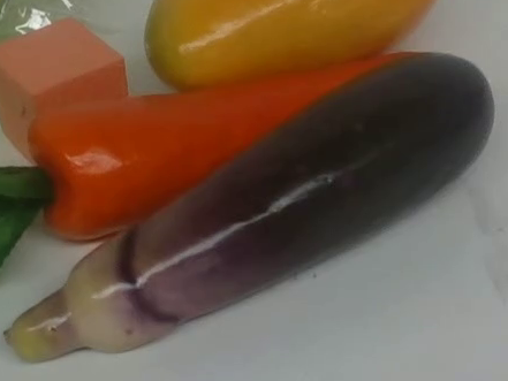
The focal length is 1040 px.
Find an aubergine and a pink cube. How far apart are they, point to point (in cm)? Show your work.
Aubergine: pixel (386, 139), depth ≈ 30.3 cm
Pink cube: pixel (58, 68), depth ≈ 34.3 cm
Difference in the image plane ≈ 10.4 cm
Depth difference = 34.3 - 30.3 = 4.0 cm
Straight-line distance = √(difference in the image plane² + depth difference²) = √(10.4² + 4.0²) = 11.1 cm
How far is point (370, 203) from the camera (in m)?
0.300
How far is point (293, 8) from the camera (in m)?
0.348
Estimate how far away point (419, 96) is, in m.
0.314
